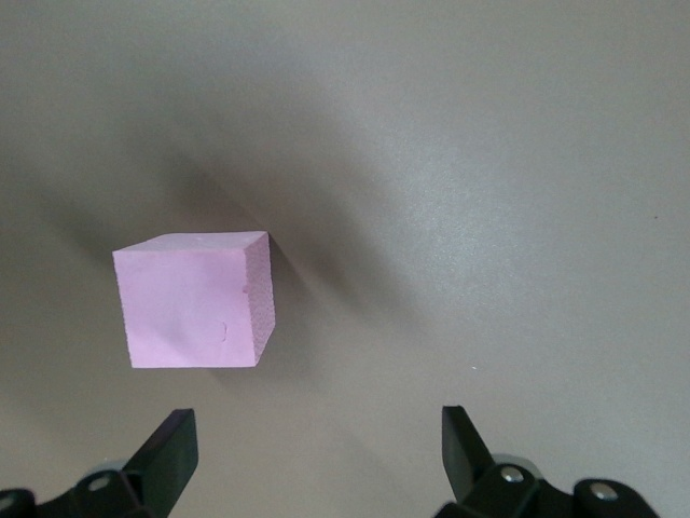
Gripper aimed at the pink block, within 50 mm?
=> No
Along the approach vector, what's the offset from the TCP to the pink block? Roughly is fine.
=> 39 mm
